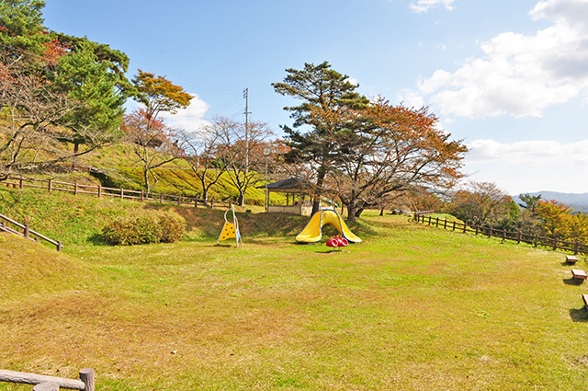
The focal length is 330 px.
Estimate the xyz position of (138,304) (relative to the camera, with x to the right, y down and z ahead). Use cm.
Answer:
(-421, 295, 894)

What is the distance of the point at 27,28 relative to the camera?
105 ft

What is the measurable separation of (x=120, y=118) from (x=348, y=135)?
1820cm

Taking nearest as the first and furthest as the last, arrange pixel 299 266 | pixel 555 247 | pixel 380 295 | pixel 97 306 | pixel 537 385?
pixel 537 385
pixel 97 306
pixel 380 295
pixel 299 266
pixel 555 247

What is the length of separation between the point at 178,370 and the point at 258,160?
27481 millimetres

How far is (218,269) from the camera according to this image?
13.7 m

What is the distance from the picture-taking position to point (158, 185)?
33062 millimetres

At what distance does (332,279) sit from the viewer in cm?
1227

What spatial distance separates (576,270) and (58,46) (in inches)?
1813

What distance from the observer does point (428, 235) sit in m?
24.4

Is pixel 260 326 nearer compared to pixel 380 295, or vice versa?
pixel 260 326

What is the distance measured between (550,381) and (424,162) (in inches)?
876

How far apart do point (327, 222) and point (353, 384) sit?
18560 millimetres

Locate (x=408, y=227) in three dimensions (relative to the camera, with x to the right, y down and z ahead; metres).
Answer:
(9.77, 2.75, 28.28)

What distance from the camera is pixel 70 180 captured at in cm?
2552

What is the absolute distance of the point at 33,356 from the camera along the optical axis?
5.84m

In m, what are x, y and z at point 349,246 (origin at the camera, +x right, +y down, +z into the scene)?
(3.53, 3.21, 21.00)

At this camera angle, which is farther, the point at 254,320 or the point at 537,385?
the point at 254,320

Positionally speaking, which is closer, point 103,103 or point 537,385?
point 537,385

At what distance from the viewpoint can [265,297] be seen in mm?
9906

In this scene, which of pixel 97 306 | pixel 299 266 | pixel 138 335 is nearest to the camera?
pixel 138 335

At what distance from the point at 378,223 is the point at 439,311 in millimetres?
22200

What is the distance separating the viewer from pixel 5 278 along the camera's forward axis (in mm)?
9281
